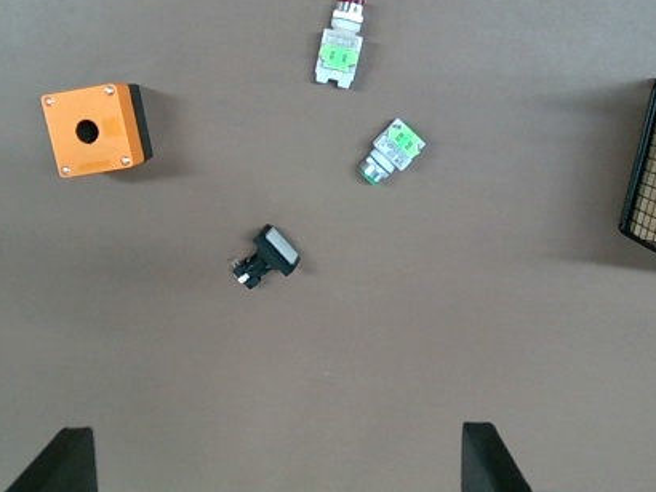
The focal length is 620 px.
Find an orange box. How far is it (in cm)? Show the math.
Location: (98, 130)
Edges: (50, 137), (145, 121)
Size in the image = sqrt((145 - 50)^2 + (137 - 121)^2) = 96 px
Real size ≈ 8.7 cm
Distance from the camera = focal length * real size / size in the image = 620 * 8.7 / 96 = 56.2 cm
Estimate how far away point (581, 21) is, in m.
0.591
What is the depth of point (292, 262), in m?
0.621
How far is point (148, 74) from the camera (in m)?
0.615
